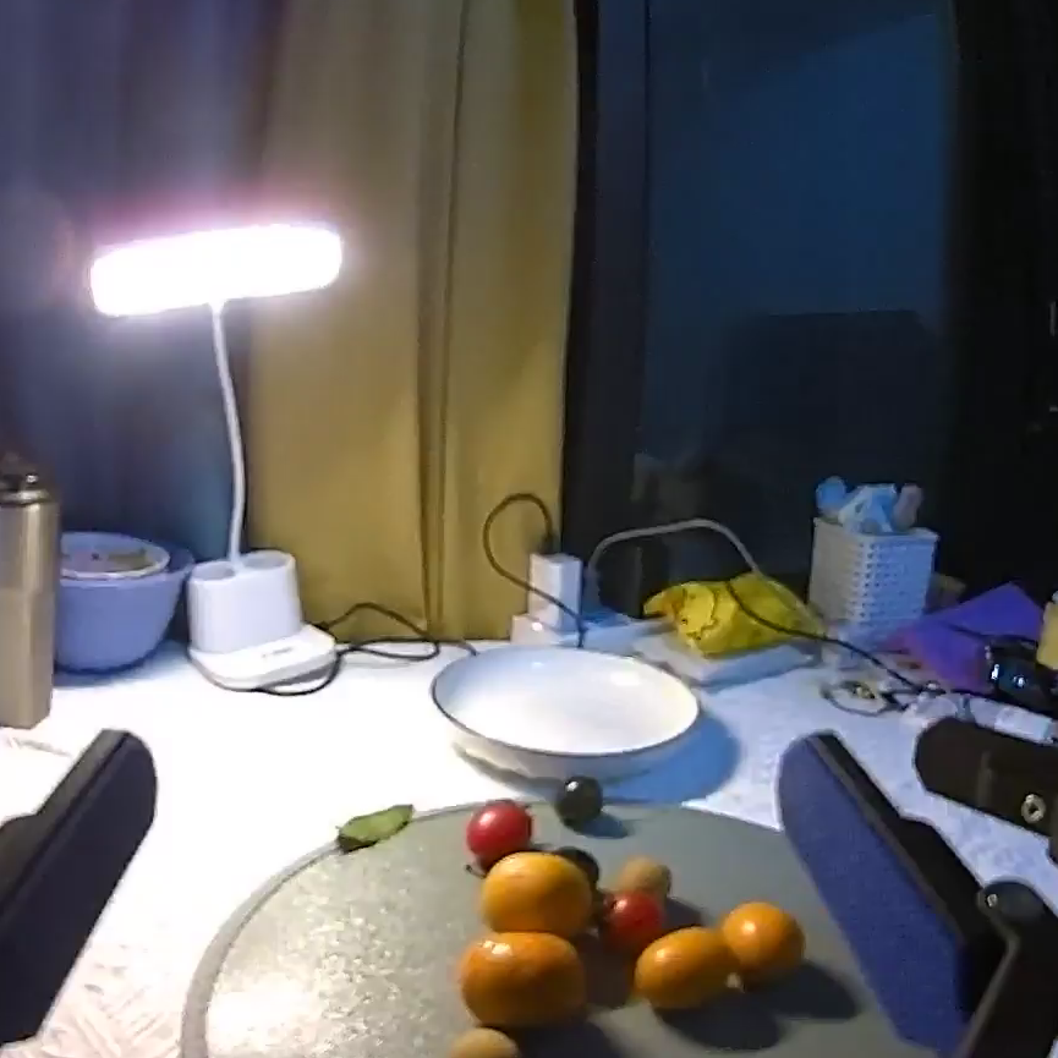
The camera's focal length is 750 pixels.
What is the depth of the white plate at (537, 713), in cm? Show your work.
True size ≈ 17.2 cm
Edge pixels: (442, 713), (699, 713)
Apparent size = 699 - 442 = 257 px
Distance = focal length · true size / apparent size = 750 · 17.2 / 257 = 50.2 cm
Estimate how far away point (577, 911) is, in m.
0.27
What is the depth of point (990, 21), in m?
0.84
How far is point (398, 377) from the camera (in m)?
0.58
